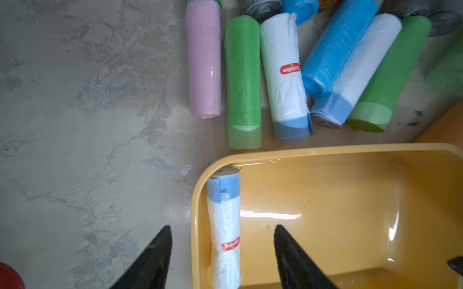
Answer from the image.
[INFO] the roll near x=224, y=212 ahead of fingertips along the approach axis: 7.9 cm
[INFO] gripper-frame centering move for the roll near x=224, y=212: 0.1 cm to the right and 7.8 cm down
